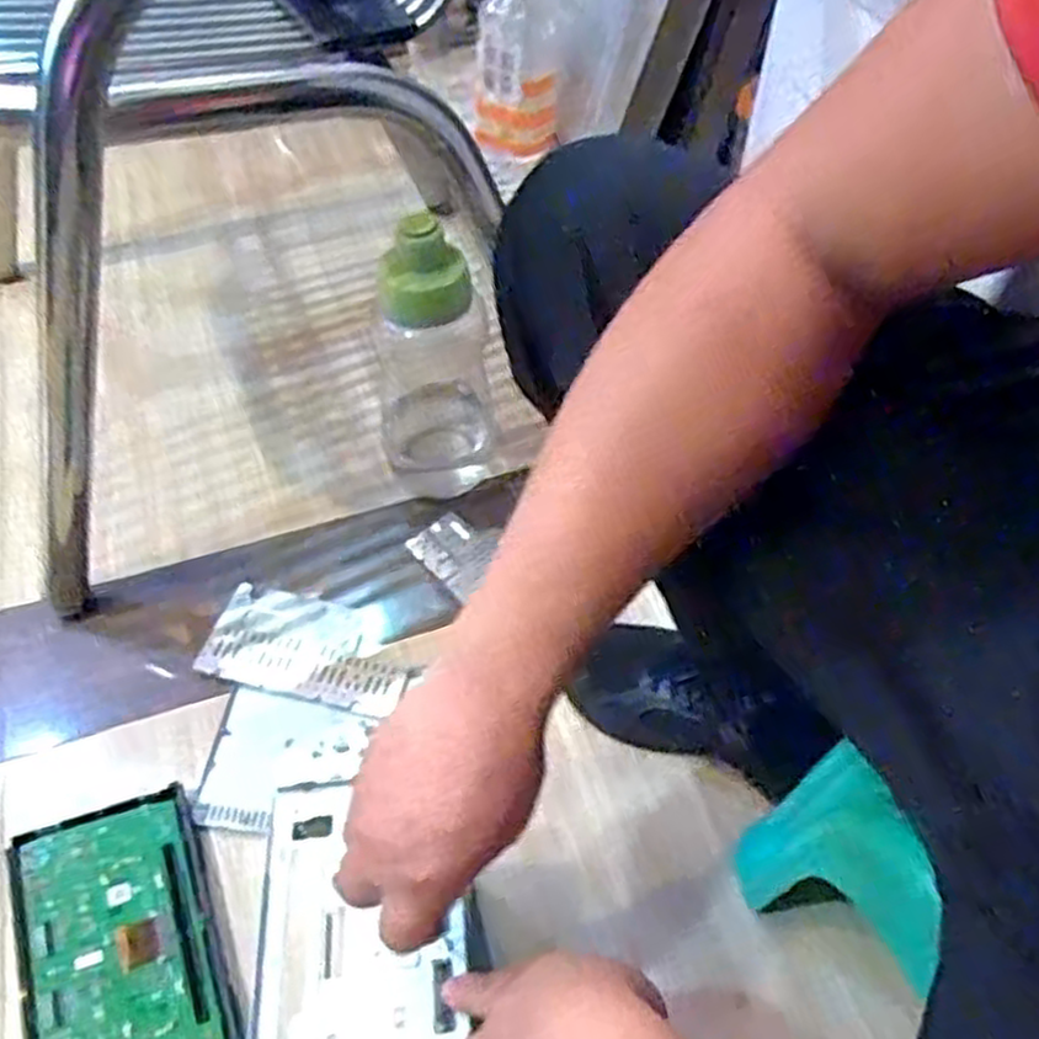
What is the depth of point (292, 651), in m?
0.777
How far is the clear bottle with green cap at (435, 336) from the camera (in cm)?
80.9
